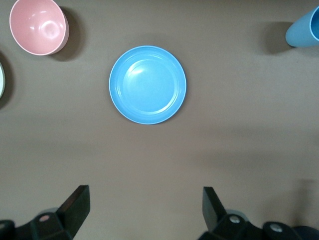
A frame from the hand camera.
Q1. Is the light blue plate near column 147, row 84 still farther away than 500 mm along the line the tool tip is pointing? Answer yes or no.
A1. no

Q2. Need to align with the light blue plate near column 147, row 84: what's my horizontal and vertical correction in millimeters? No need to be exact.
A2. left by 20 and up by 114

